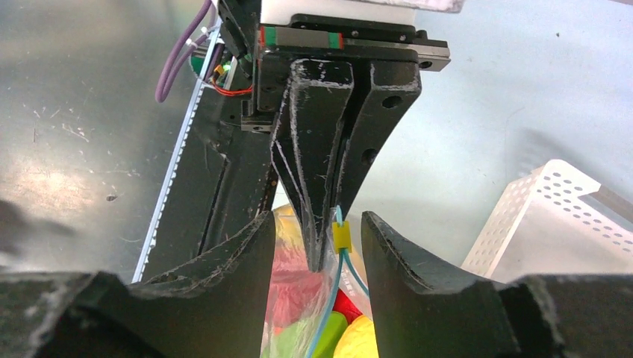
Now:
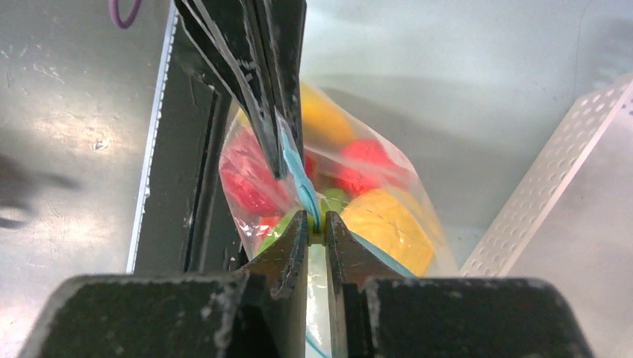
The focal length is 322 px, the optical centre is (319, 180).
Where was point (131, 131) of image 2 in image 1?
[145, 187]
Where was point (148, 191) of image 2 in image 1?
[153, 242]
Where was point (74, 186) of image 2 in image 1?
[78, 235]
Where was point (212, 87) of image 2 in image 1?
[224, 155]
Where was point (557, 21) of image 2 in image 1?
[490, 127]
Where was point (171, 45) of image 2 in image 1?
[191, 118]
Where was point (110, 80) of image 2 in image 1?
[132, 143]
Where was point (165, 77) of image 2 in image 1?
[183, 144]
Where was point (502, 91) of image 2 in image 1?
[455, 174]
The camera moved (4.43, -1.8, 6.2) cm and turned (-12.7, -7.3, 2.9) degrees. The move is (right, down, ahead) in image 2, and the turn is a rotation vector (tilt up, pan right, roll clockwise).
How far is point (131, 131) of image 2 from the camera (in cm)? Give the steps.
Same point in image 1: (145, 187)
Lens distortion: small
Corrected for the turn = (145, 187) rotated by (12.7, 7.3, -2.9) degrees = (191, 124)
Disparity in x = 191 - 131 = 60 px
Pixels from centre = 191 - 319 = -128 px
Depth = (focal length * move right - pixels from centre * move ahead) / disparity = (322 * 4.43 - (-128) * 6.2) / 60 = (1426.46 - (-793.6)) / 60 = 2220.06 / 60 = 37.0 cm
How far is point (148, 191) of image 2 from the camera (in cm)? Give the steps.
Same point in image 1: (153, 242)
Lens distortion: small
Corrected for the turn = (153, 242) rotated by (12.7, 7.3, -2.9) degrees = (206, 175)
Disparity in x = 206 - 148 = 58 px
Pixels from centre = 206 - 319 = -113 px
Depth = (focal length * move right - pixels from centre * move ahead) / disparity = (322 * 4.43 - (-113) * 6.2) / 58 = (1426.46 - (-700.6)) / 58 = 2127.06 / 58 = 36.7 cm
